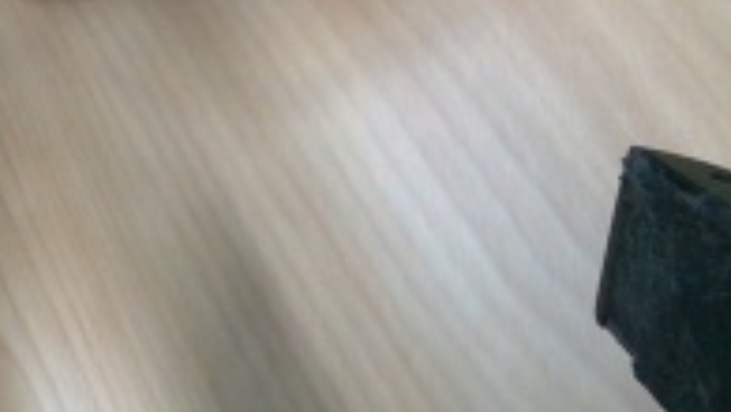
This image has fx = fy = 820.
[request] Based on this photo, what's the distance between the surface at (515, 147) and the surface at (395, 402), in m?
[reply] 0.068
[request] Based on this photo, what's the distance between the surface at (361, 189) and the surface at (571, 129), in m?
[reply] 0.053
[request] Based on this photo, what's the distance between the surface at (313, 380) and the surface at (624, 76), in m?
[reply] 0.109
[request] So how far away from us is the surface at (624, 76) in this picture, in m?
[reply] 0.216
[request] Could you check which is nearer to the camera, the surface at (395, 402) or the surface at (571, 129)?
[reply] surface at (395, 402)
